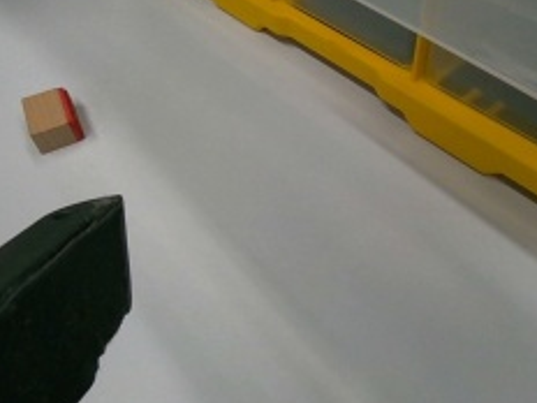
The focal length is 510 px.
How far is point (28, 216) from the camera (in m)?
0.25
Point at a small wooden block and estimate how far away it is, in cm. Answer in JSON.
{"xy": [49, 110], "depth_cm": 28.2}
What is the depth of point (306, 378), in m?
0.20
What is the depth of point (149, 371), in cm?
20.0
